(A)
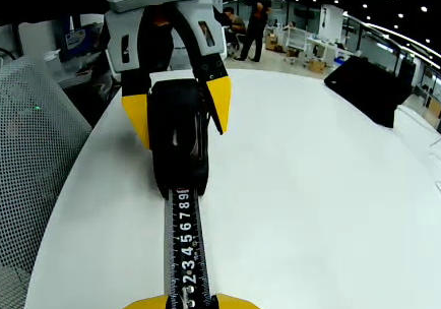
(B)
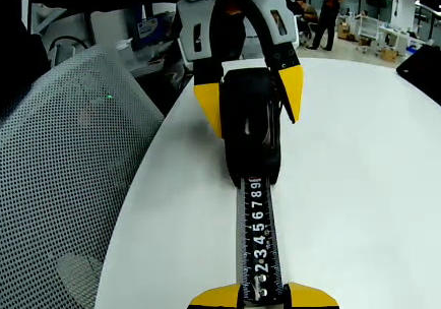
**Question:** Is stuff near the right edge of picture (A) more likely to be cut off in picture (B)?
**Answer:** yes

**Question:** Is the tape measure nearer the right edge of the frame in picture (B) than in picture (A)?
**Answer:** yes

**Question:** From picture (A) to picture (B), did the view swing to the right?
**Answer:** no

